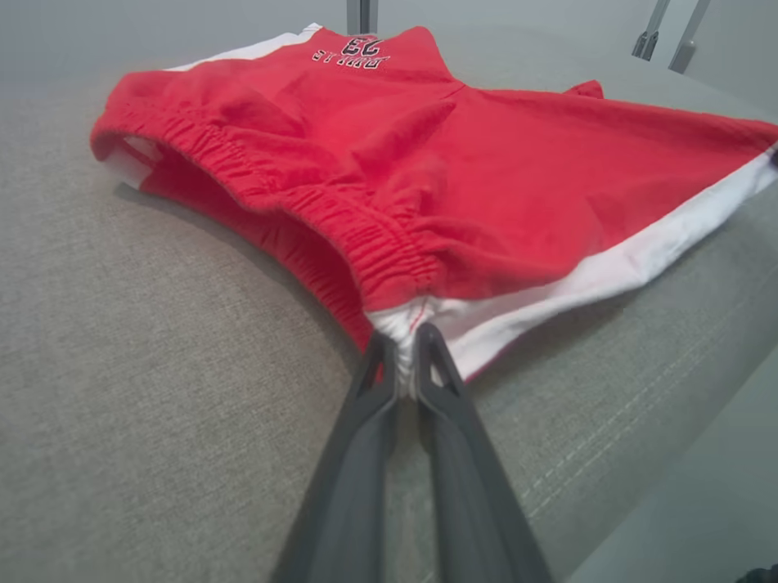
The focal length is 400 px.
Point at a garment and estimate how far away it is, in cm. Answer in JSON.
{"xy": [481, 164], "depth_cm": 22.5}
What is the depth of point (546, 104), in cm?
26.3
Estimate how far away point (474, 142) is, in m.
0.240
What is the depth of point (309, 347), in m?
0.150
